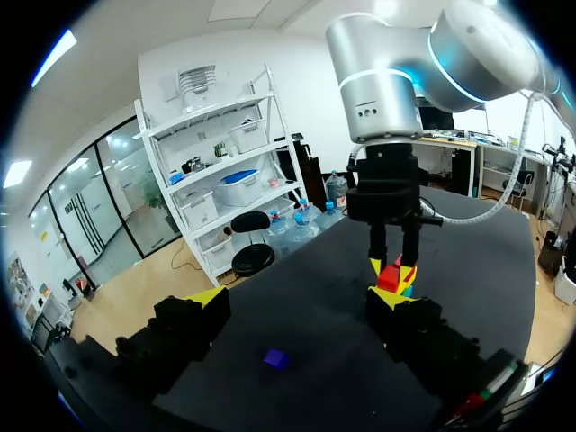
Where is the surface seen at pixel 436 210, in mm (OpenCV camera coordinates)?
(495, -34, 536)

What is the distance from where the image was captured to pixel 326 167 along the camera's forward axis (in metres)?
2.428

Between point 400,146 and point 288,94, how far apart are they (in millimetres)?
2173

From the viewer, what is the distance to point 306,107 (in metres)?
2.016

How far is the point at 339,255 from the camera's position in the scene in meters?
0.495

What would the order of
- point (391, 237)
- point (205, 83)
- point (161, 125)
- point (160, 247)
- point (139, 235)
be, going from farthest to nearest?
point (160, 247)
point (139, 235)
point (205, 83)
point (161, 125)
point (391, 237)

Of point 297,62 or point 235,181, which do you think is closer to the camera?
point 235,181

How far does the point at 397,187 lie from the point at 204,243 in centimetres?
179.3

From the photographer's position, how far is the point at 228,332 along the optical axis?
345mm

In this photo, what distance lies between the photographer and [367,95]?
0.163m

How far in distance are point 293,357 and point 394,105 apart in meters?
0.402

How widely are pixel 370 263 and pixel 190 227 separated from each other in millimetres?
1387

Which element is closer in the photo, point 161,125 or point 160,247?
point 161,125

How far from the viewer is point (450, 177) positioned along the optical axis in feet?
7.338

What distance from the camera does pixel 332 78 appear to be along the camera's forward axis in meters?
2.027

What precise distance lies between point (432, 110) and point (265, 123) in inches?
91.99

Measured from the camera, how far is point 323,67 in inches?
75.01

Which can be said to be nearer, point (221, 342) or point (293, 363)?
point (293, 363)

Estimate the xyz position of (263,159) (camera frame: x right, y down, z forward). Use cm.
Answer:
(-36.1, -65.0, 195.8)

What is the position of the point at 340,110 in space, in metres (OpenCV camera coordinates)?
(0.607, -1.514, 2.256)

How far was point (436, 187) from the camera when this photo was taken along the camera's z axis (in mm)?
2258

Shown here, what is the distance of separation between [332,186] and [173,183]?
1.629 metres

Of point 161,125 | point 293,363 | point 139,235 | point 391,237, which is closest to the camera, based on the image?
point 293,363
